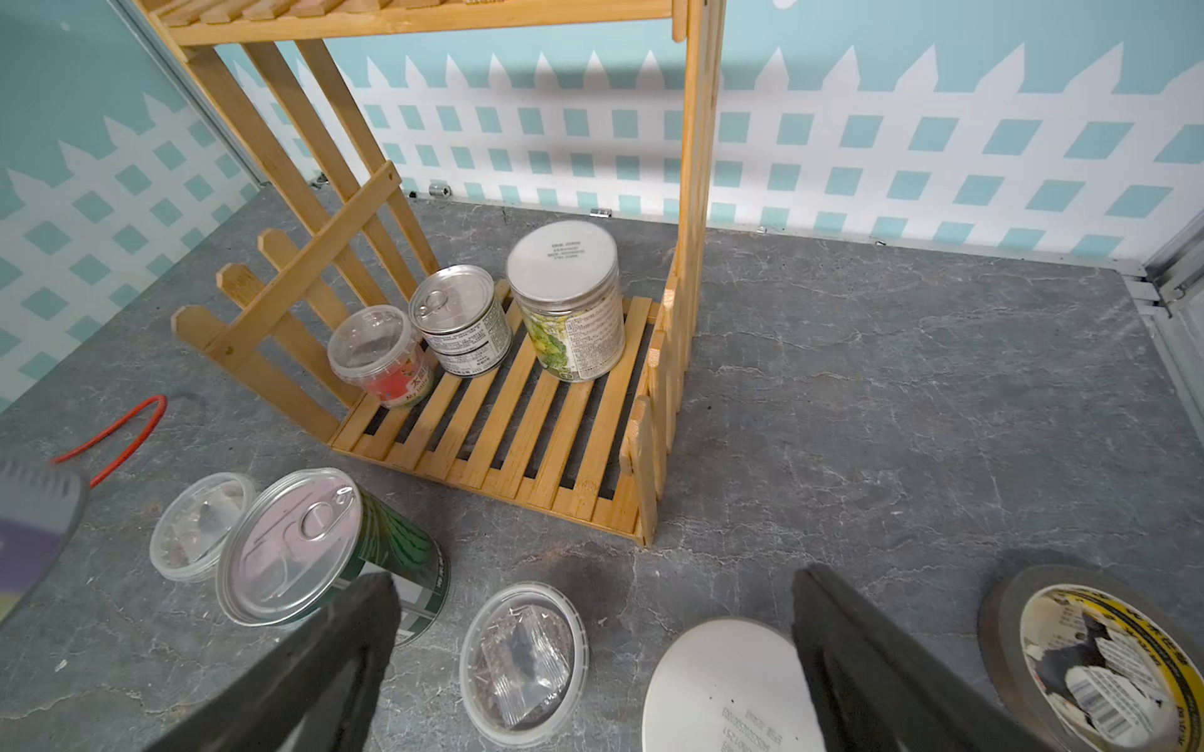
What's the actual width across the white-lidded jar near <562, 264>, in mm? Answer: 77 millimeters
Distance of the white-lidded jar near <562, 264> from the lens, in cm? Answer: 31.8 centimeters
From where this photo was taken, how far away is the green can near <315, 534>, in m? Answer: 0.226 meters
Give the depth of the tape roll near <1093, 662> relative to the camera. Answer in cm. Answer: 23.8 centimeters
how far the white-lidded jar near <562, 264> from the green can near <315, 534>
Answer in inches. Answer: 8.7 inches
